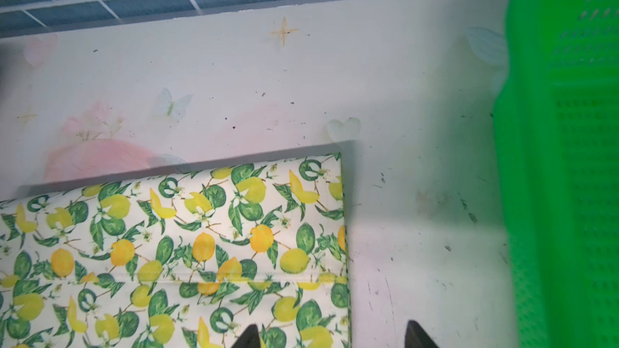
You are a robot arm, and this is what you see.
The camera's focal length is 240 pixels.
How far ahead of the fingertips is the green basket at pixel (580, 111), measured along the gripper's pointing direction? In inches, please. 6.0 in
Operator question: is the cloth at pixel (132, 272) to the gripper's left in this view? yes
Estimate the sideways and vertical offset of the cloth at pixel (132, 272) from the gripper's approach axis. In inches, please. left: 7.4 in, down: 3.1 in
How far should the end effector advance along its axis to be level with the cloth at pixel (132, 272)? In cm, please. 11.6 cm
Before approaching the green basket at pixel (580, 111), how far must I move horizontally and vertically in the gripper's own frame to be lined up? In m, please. right: 0.222 m, up: 0.055 m
